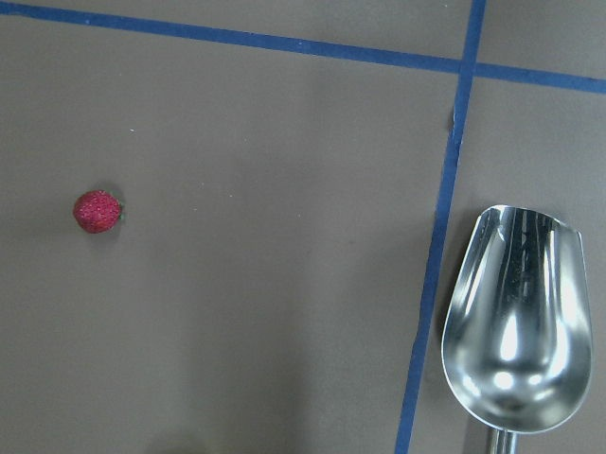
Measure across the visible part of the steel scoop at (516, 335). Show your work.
Real span ≈ 15.2 cm
Edge pixels: (516, 208), (516, 433)
Span in pixels = 433 − 208 = 225 px
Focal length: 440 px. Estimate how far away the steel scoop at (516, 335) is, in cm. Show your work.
Distance from the camera = focal length × real span ÷ span in pixels = 440 × 15.2 ÷ 225 = 29.7 cm
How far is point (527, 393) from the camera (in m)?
0.295
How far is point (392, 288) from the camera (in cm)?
32.7
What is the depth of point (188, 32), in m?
0.329
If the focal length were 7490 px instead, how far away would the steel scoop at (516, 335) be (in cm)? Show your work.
Distance from the camera = focal length × real span ÷ span in pixels = 7490 × 15.2 ÷ 225 = 506.0 cm
